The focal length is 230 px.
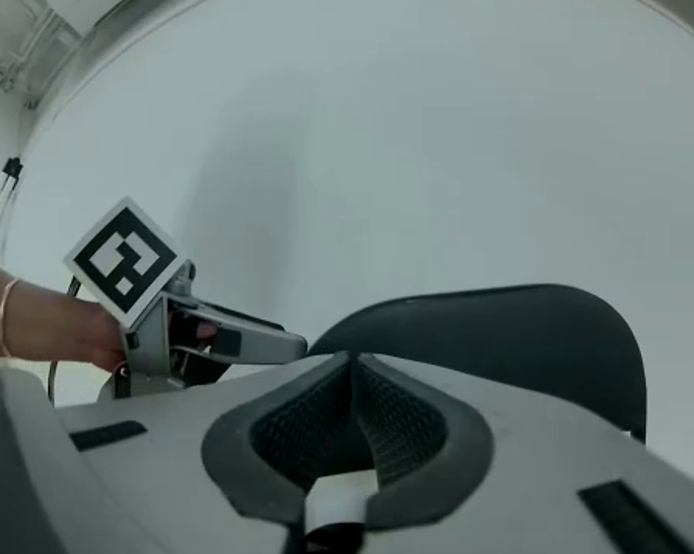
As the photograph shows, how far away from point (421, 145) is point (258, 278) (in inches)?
10.51

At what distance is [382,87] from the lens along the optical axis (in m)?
0.267

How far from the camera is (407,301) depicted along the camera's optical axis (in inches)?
9.87

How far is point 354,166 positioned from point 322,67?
0.201 meters

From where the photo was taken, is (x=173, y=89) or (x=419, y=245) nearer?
(x=419, y=245)

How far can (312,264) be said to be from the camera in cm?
27.4

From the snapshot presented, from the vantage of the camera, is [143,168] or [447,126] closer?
[447,126]

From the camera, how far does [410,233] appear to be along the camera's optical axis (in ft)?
0.838

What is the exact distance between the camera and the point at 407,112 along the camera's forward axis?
0.261 metres

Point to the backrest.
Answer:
(534,335)

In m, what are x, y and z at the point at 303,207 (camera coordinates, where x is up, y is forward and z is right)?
(0.086, 0.280, -0.055)

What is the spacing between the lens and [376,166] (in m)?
0.266

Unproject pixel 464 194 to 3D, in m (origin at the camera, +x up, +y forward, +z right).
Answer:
(0.093, 0.246, 0.140)

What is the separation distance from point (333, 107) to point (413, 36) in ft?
0.678

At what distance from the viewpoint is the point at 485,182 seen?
0.794 ft

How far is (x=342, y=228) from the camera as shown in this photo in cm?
27.0

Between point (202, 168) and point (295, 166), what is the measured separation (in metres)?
0.166

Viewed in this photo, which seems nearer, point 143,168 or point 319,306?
point 319,306
